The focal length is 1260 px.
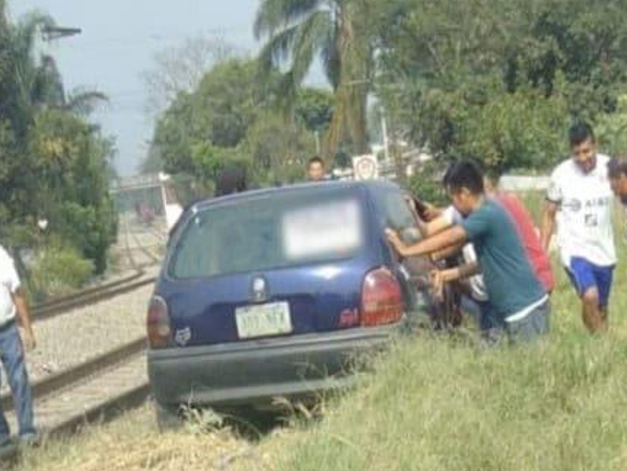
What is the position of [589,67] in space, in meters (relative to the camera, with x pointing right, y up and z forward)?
(5.60, 3.40, 25.39)

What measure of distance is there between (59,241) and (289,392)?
92.9ft

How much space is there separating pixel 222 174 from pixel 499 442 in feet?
22.1

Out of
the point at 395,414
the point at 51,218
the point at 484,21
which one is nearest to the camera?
the point at 395,414

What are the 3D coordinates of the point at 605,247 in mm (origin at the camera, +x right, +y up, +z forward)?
(1983, -79, 8496)

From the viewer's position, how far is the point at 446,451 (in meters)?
5.01

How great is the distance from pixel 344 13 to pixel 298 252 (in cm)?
3090

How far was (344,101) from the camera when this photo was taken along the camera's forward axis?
3724 centimetres

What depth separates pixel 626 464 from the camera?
15.2 feet

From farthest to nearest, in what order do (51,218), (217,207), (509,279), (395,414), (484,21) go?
(51,218) → (484,21) → (217,207) → (509,279) → (395,414)

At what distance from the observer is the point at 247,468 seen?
562cm

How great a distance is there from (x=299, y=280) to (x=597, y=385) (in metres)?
2.27

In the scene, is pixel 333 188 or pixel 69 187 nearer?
pixel 333 188

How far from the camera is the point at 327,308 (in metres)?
7.38

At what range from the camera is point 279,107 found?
4177 cm

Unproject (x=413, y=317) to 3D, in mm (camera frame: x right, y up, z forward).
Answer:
(597, -487, 7514)

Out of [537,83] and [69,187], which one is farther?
[69,187]

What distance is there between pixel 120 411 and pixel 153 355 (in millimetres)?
3022

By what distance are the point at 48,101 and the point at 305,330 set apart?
41.8 m

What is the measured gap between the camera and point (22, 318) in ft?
28.9

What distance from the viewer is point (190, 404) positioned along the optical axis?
7.75m

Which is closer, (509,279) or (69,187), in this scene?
(509,279)

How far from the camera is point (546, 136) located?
2255 cm
